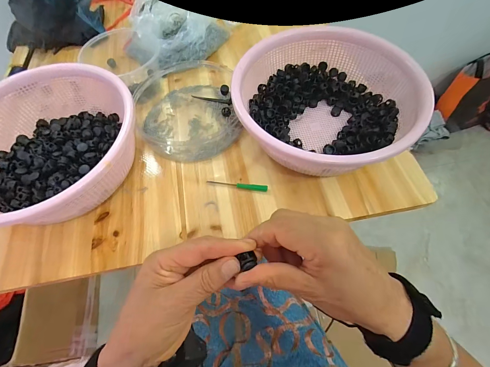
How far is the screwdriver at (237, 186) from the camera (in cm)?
41.6
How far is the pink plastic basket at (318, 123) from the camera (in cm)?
42.0
